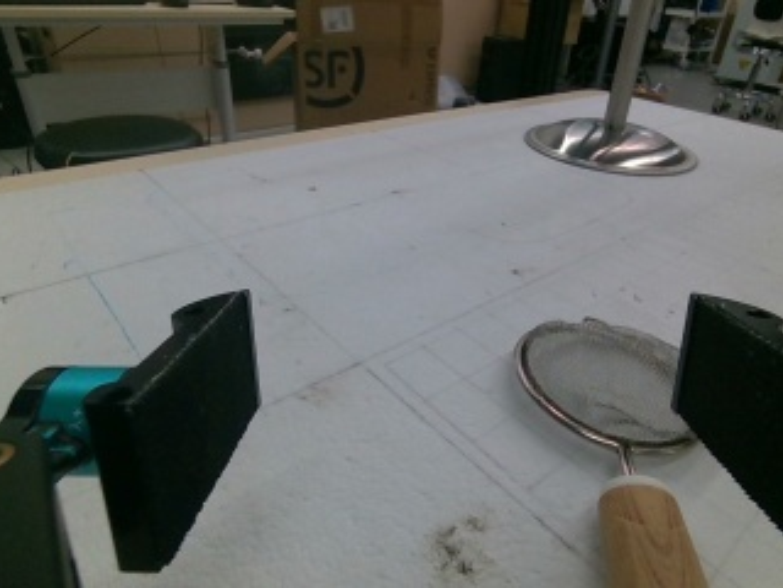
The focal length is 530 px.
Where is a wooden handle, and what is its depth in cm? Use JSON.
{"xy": [649, 547], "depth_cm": 12.7}
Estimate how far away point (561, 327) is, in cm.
22.8
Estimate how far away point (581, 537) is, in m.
0.148
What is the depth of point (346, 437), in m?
0.174
